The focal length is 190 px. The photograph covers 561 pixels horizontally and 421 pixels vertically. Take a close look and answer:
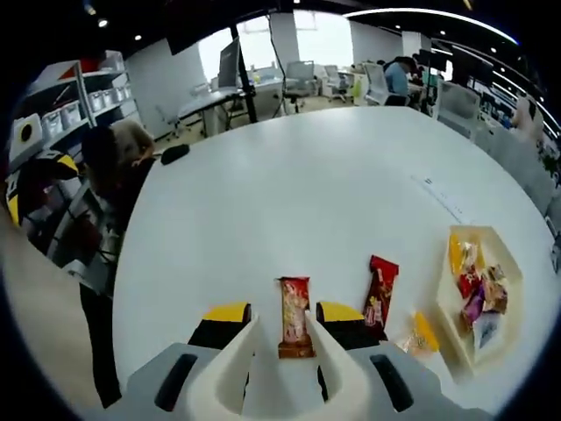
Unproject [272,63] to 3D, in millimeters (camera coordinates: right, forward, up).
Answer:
(-281, 3338, 3681)

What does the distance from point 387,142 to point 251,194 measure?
1.190 feet

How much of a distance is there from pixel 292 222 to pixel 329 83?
4452 millimetres

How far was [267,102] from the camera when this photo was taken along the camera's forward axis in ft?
6.92

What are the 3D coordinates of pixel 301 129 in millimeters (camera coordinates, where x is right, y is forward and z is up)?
(51, 480, 245)

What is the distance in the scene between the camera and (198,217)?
11.04 inches

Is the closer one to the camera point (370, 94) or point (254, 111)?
point (254, 111)

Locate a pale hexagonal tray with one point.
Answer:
[518,289]

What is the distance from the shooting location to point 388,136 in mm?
419

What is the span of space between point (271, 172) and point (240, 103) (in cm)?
400.0

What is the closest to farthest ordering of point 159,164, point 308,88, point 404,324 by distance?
point 404,324 < point 159,164 < point 308,88

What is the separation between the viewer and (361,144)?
38.8 centimetres

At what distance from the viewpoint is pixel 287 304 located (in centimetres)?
16.2

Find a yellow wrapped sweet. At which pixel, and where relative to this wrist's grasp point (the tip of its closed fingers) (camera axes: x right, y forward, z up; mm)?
(418, 332), offset (118, -11, -57)

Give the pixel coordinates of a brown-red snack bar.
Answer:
(295, 314)

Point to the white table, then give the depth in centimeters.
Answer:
(289, 193), 29.1 centimeters

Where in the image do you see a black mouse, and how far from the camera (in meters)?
[173,153], 0.460 meters

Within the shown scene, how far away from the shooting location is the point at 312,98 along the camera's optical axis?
12.619 ft

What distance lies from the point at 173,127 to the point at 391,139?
439.5 cm

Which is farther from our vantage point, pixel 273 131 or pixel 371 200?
pixel 273 131

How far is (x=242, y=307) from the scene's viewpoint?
9.3cm

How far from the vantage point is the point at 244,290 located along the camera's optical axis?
189mm
